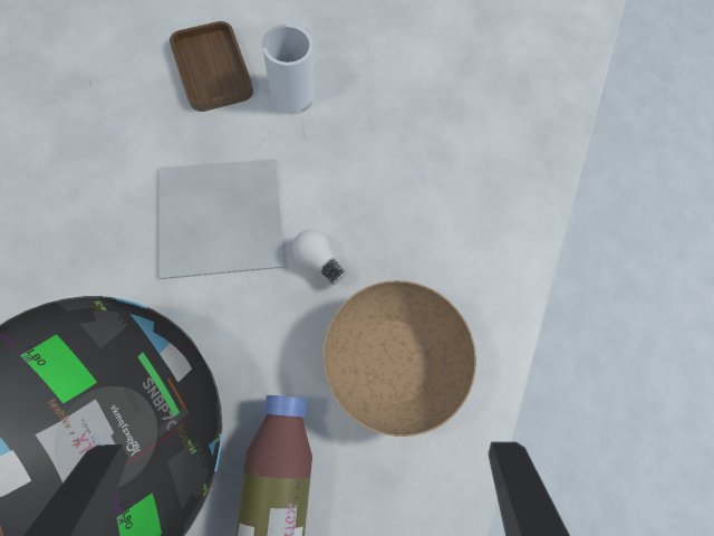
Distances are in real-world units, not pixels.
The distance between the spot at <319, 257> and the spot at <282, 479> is 16 cm.
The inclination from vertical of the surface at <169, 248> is 90°.
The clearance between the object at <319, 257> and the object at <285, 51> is 13 cm.
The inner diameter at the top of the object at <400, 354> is 11 cm.
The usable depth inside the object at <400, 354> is 4 cm.
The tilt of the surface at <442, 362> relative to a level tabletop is 47°.
